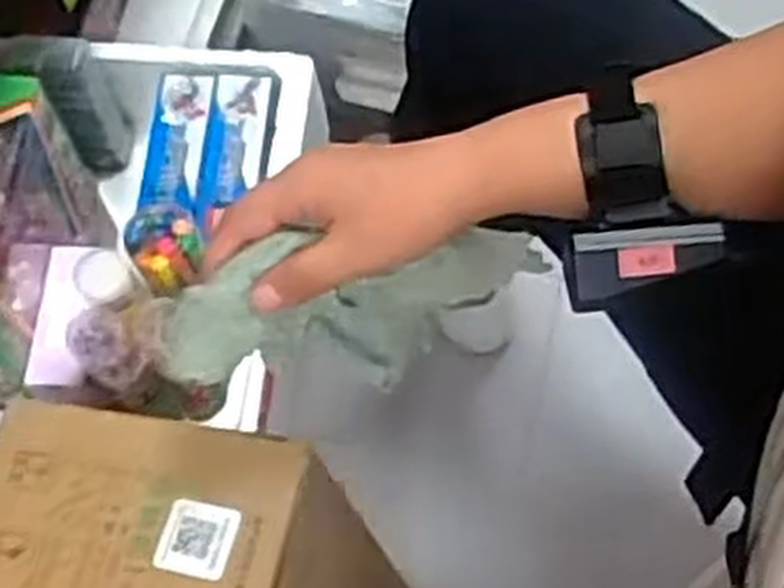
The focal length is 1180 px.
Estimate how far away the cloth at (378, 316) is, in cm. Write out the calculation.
Endpoints: (159, 368), (548, 264)
Physical span ≈ 19.8 cm
Apparent span = sqrt((548 - 159)^2 + (368 - 264)^2) = 403 px
Depth = focal length * physical span / apparent span = 1180 * 19.8 / 403 = 58.0 cm
